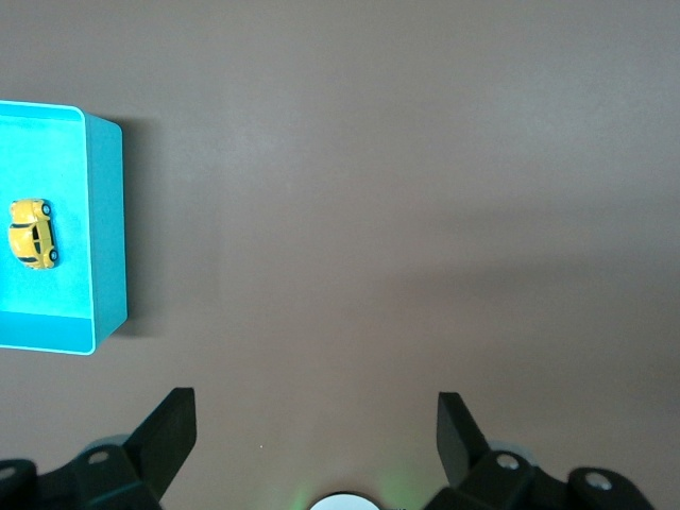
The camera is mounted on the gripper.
**Which way should the car slide to get farther from the centre of the photo, right or left?**
left

**The car would end up on which side, left or right, if the picture were turned through 360°?**
left

**To centre the teal bin at 60,153, which direction would be counterproductive to pan, left or right?**
right

